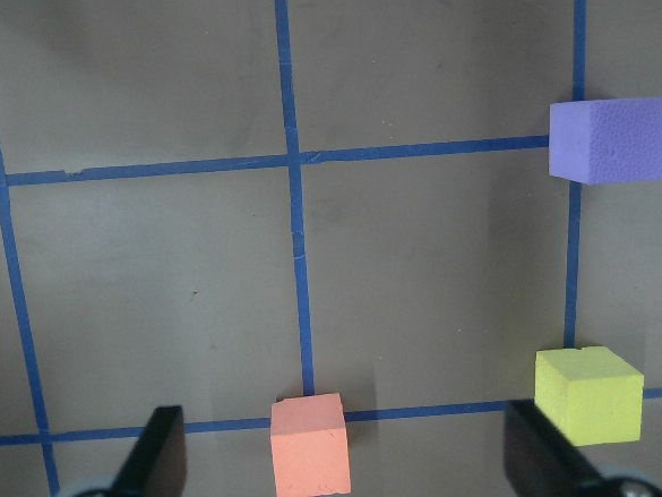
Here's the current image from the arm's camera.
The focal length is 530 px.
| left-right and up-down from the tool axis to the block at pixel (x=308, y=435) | 0.01 m left / 0.14 m down. |
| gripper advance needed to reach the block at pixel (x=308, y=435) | 0.25 m. |
